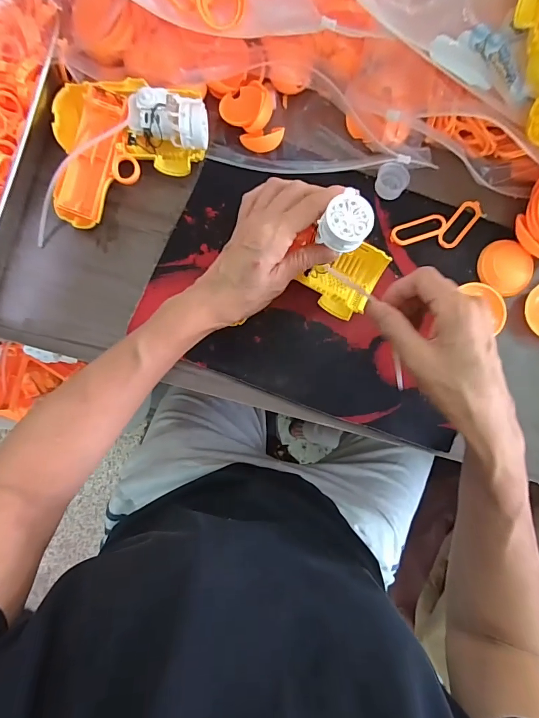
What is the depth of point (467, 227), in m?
0.38
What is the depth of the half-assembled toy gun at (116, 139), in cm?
35.1
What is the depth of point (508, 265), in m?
0.36
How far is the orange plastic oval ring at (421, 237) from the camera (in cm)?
38.1
